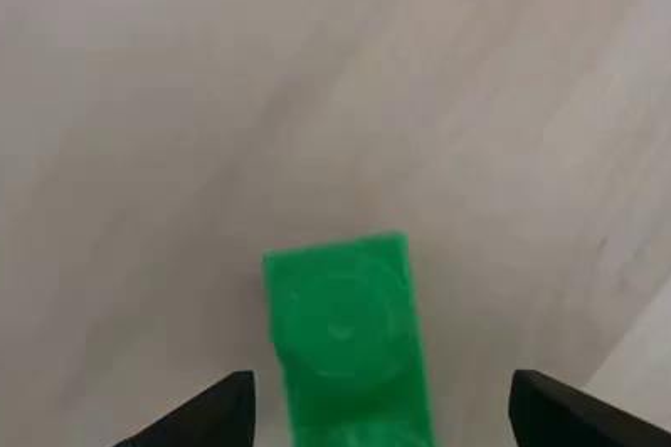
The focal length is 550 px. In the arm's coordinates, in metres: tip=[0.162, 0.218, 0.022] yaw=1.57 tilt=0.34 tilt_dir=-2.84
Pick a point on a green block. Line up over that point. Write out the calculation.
Green block: at (340, 288)
Where the gripper would land: (383, 389)
Offset right in the picture ~ -0.008 m
Offset up in the picture ~ 0.020 m
Picture right, in the arm's axes = (cos(yaw), sin(yaw)) = (cos(1.57), sin(1.57)) = (0.001, 1.000)
Picture up, in the arm's axes = (-sin(yaw), cos(yaw)) = (-1.000, 0.001)
Move = offset right * picture right + offset up * picture up = -0.008 * (0.001, 1.000) + 0.020 * (-1.000, 0.001) = (-0.020, -0.008) m
Goal = tip + move = (0.162, 0.218) + (-0.020, -0.008) = (0.142, 0.210) m
Distance to move = sqrt((-0.020)**2 + (-0.008)**2) = 0.022 m
Lined up already (within 0.02 m)? 0.022 >= 0.02, so no
